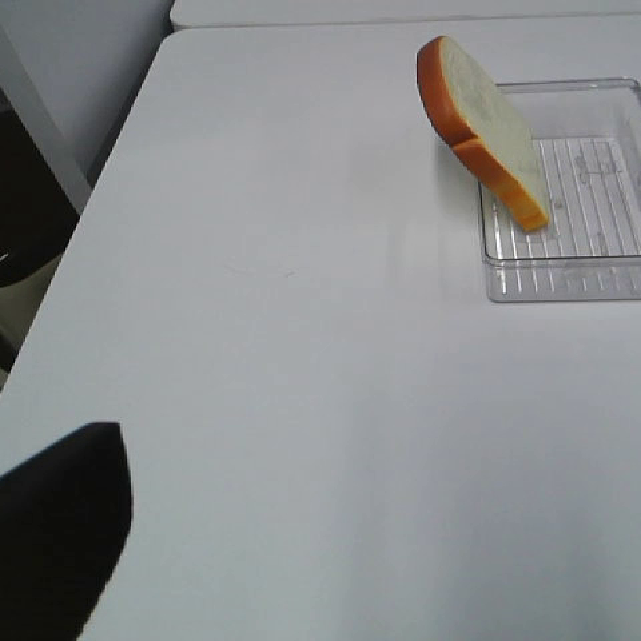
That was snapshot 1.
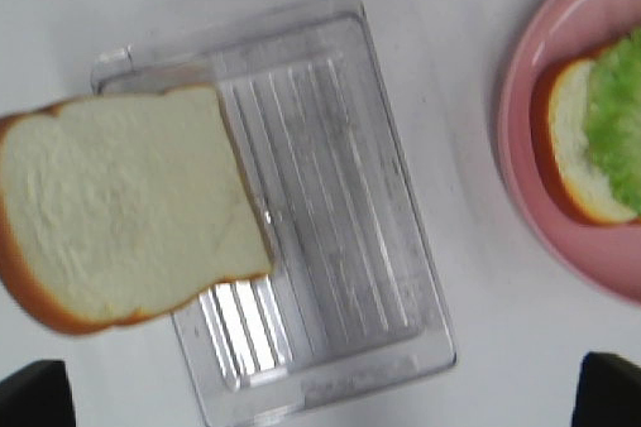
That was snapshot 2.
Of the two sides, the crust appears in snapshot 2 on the left.
